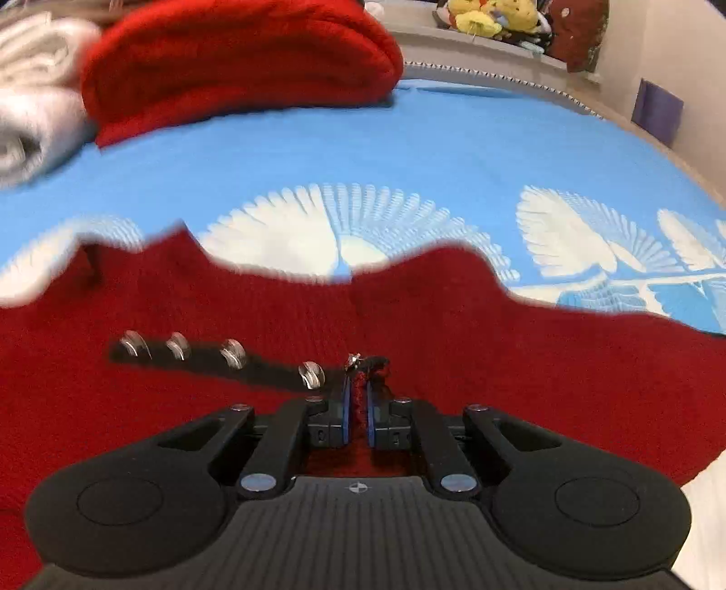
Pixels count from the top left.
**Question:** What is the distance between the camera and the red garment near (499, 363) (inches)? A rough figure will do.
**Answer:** 7

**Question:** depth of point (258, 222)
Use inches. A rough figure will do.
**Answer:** 12

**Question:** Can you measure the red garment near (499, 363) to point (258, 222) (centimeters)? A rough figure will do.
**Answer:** 24

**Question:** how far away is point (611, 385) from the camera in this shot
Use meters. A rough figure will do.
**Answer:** 0.17

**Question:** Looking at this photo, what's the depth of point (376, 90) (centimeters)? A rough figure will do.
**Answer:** 53

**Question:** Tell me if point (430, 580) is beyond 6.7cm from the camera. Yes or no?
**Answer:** no

